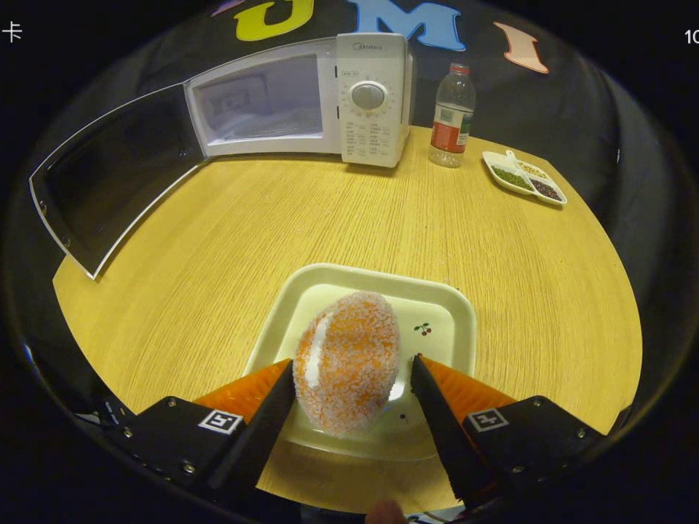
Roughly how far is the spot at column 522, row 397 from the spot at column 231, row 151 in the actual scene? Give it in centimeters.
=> 57.3
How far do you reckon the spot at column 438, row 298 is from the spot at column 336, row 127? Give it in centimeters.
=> 29.5
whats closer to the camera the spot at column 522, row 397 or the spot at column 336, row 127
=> spot at column 522, row 397
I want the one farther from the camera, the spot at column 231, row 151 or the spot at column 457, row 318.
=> spot at column 231, row 151
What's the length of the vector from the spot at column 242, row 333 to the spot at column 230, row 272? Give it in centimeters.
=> 7.5
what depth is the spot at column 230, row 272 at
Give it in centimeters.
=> 20.9
